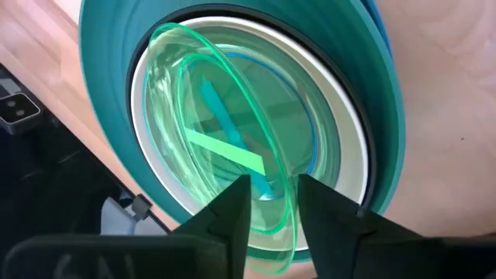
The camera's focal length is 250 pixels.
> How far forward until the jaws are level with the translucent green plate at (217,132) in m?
0.070 meters
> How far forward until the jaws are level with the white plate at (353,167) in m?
0.025 meters
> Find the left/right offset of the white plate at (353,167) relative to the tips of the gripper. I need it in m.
right: 0.045 meters
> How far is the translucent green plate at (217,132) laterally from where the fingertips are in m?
left: 0.033 meters
